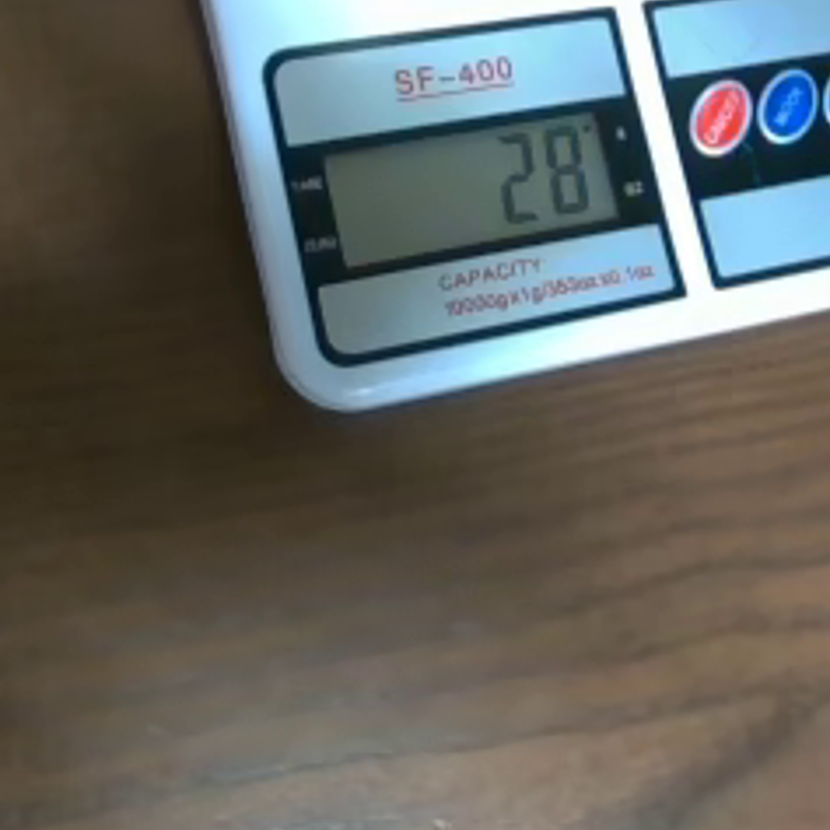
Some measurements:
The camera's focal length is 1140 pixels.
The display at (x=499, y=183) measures 0.8 inches across.
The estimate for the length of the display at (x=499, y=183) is 2.0 inches.
